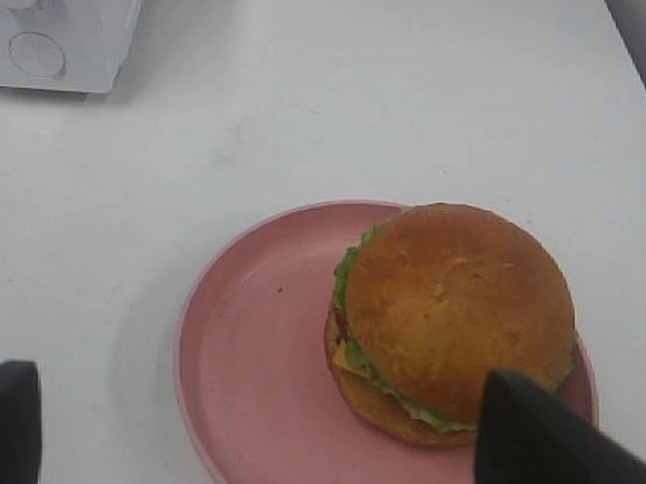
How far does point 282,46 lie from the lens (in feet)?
1.917

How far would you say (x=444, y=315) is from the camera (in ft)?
1.044

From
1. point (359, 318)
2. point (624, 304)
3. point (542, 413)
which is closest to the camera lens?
point (542, 413)

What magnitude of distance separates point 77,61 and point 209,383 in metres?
0.241

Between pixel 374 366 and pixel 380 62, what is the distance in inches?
12.34

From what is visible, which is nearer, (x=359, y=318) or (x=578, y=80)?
(x=359, y=318)

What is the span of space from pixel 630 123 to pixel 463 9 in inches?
6.60

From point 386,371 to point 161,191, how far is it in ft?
0.699

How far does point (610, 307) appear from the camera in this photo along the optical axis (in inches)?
17.62

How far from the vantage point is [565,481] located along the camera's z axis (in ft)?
0.315

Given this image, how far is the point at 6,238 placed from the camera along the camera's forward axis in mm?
440

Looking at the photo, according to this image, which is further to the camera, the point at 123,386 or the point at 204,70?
the point at 204,70

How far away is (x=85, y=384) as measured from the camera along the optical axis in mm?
383

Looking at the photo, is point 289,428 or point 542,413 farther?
point 289,428

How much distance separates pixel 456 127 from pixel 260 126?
13.8 centimetres

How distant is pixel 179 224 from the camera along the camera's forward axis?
0.458 meters

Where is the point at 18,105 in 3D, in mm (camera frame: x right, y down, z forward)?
(-213, -96, 517)

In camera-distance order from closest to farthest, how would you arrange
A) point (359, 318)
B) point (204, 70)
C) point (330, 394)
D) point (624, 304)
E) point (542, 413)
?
point (542, 413) < point (359, 318) < point (330, 394) < point (624, 304) < point (204, 70)

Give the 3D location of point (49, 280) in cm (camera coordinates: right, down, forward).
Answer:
(-15.6, 2.2, 42.3)

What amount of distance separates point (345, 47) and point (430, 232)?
29.4 cm

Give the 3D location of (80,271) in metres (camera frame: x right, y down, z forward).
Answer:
(-0.140, 0.017, 0.429)

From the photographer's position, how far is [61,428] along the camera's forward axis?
1.205 feet

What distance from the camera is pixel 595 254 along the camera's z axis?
473mm
